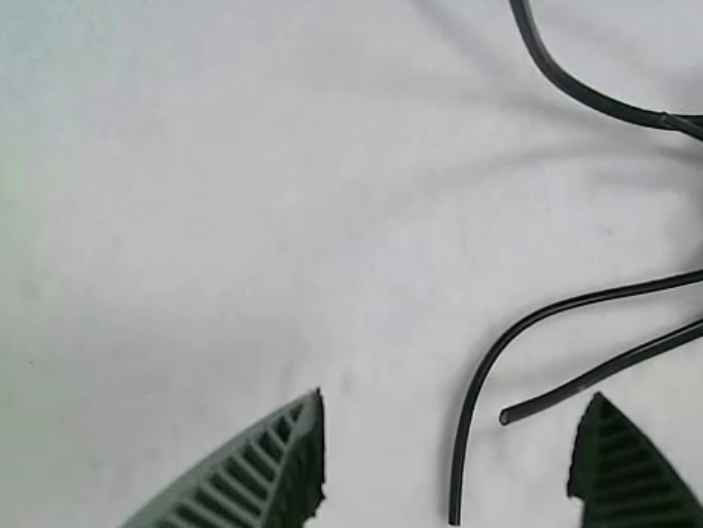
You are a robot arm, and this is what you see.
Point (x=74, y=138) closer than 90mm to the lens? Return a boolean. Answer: false
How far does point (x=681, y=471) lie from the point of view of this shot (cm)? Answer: 18.7cm
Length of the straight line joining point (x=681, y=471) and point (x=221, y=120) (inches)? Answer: 6.5in
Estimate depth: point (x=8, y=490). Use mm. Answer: 179mm
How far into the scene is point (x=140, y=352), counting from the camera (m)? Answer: 0.190m
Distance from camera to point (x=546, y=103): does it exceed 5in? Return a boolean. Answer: true
